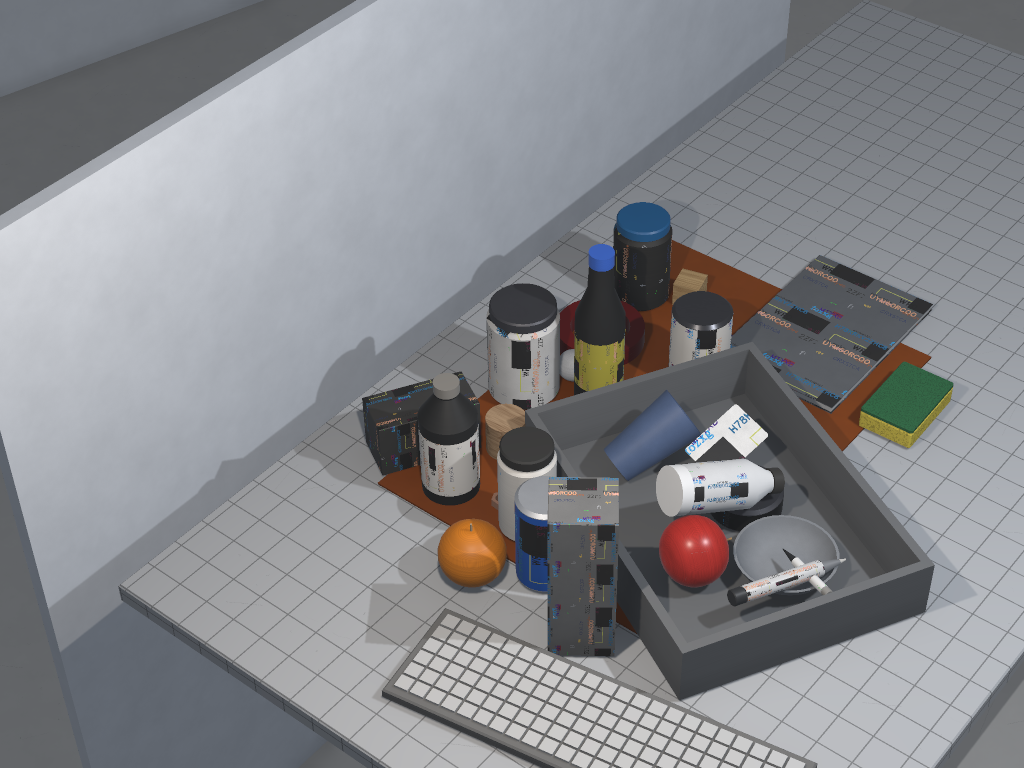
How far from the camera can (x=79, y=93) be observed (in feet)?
14.104

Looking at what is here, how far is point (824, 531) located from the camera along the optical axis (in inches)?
81.82

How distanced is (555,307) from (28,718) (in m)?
1.264

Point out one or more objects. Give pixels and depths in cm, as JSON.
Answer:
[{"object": "keyboard", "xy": [560, 707], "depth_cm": 192.3}, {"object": "marker", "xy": [780, 581], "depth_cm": 199.9}]

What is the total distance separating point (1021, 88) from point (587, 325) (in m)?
0.994

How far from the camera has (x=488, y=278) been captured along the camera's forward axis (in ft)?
8.911

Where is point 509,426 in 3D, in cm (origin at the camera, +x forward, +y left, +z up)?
(218.8, 0.3, -5.0)

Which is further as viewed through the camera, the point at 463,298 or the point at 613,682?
the point at 463,298

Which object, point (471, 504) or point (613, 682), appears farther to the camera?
point (471, 504)

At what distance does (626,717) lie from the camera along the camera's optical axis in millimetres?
1911

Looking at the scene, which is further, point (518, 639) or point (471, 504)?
point (471, 504)

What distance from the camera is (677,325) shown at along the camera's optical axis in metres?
2.241

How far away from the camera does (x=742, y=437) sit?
7.060ft

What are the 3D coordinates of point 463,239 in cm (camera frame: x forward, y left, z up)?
(261.8, 6.8, 20.3)

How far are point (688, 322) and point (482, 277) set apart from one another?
54.2cm

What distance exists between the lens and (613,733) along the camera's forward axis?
1.896 metres

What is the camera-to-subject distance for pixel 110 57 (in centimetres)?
441.3

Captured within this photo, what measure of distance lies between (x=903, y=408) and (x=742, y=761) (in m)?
0.553
